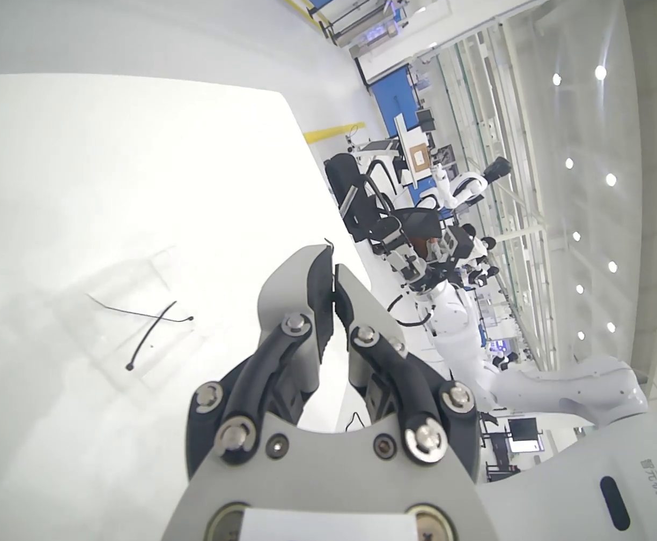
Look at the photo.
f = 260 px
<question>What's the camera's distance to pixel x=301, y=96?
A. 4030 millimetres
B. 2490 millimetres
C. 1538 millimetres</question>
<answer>B</answer>
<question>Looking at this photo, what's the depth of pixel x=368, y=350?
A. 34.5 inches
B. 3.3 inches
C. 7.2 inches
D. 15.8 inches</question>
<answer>B</answer>
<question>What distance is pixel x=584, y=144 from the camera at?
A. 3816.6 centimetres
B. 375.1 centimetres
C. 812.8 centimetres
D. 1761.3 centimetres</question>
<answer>B</answer>
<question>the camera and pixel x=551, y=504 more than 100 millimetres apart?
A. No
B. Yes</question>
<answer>B</answer>
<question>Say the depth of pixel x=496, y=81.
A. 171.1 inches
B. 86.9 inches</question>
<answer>A</answer>
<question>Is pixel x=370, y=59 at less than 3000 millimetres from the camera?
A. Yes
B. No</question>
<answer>B</answer>
